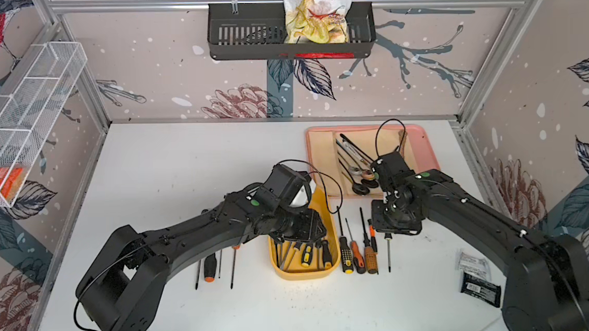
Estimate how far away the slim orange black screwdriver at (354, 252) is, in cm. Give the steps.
Endpoints: (347, 229), (362, 274)
Actual span: about 11.7 cm
Span in pixels = sqrt((362 - 347)^2 + (274 - 229)^2) = 47 px
Focal length: about 380 px
Depth = focal length * actual span / span in pixels = 380 * 11.7 / 47 = 94.6 cm
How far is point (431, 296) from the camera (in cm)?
85.3
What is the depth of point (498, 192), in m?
1.103
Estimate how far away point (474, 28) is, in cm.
105.6
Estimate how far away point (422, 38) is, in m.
1.086
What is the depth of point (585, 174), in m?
0.808
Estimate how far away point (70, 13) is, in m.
0.981
